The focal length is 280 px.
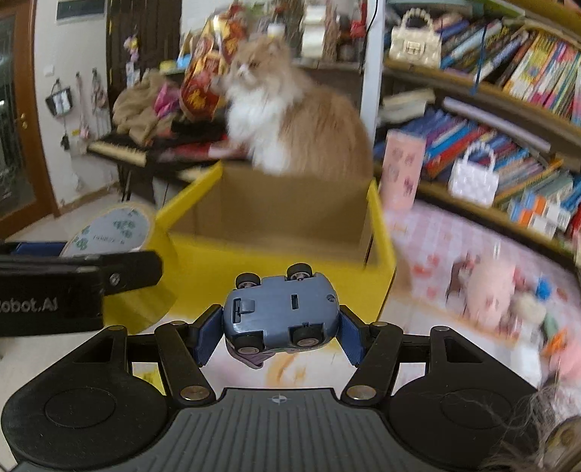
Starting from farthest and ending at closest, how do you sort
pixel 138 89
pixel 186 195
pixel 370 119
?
1. pixel 138 89
2. pixel 370 119
3. pixel 186 195

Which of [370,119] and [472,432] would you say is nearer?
[472,432]

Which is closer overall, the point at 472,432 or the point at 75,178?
the point at 472,432

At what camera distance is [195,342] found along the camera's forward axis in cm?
9.1

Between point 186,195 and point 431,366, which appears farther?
point 186,195

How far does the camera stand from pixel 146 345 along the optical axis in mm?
77

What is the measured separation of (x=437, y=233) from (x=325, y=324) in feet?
1.639

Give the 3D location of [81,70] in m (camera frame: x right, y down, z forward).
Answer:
(-1.732, -1.425, 1.583)

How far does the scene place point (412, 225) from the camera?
1.790 ft

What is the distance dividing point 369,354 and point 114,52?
8.681ft

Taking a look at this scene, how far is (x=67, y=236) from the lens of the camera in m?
1.666

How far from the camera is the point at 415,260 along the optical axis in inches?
17.37

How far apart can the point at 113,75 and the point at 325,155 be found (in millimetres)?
2336

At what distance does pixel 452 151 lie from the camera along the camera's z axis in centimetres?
61.7

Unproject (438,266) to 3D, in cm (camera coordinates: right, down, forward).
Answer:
(25.2, 4.9, 43.1)

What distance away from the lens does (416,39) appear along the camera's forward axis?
486 millimetres

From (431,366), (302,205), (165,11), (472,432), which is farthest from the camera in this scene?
(165,11)

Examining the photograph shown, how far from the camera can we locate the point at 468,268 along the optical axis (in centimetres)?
43.2

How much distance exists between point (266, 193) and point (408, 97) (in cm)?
47.3

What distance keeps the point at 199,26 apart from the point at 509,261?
1597 millimetres

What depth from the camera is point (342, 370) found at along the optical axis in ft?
0.874

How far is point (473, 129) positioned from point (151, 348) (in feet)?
2.523

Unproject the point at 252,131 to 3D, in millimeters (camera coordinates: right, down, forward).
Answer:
(-76, -213, 548)
